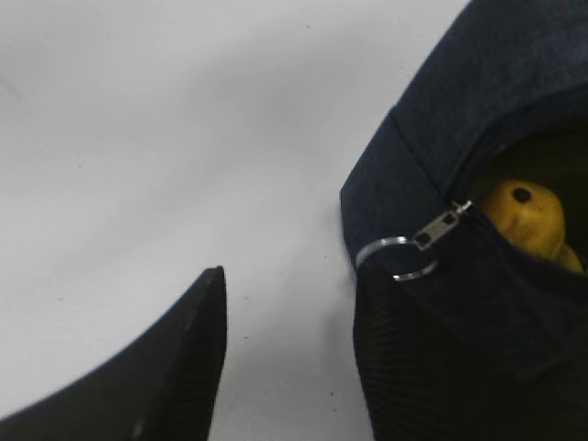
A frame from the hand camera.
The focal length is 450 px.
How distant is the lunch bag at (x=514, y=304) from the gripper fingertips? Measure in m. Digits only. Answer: 0.068
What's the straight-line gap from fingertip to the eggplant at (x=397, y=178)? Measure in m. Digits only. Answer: Not found
